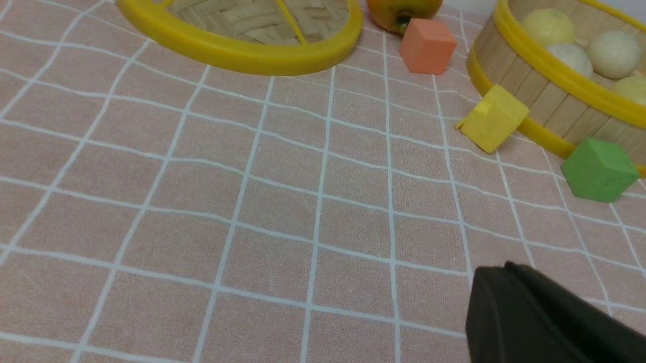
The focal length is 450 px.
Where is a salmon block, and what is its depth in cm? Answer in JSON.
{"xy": [427, 48], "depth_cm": 40.6}
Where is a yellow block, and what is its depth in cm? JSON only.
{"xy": [496, 116], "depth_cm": 35.2}
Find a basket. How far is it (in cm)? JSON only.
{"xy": [577, 111], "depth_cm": 37.3}
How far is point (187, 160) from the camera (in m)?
0.275
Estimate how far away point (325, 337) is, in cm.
22.2
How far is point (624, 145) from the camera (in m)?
0.375
